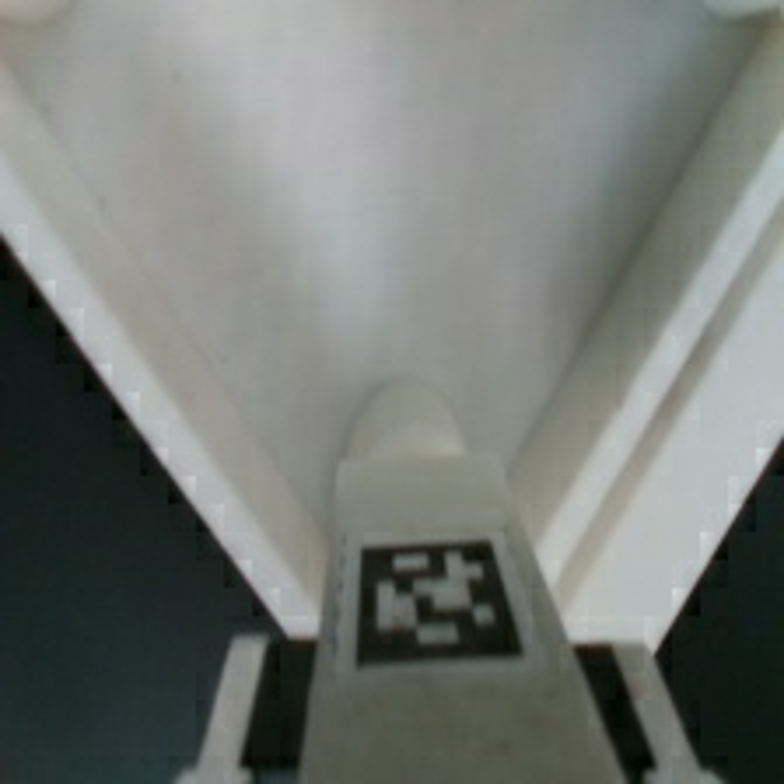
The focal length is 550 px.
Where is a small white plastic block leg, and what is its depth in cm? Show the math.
Position in the image: (407, 418)
Endpoints: (357, 422), (451, 418)
Span in pixels = sqrt((451 - 357)**2 + (422 - 418)**2) = 94 px
Real span ~ 2.3 cm
Distance from the camera = focal length * real span / span in pixels = 550 * 2.3 / 94 = 13.5 cm
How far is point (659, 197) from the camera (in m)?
0.139
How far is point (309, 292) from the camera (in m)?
0.134
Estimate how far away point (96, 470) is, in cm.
13.7
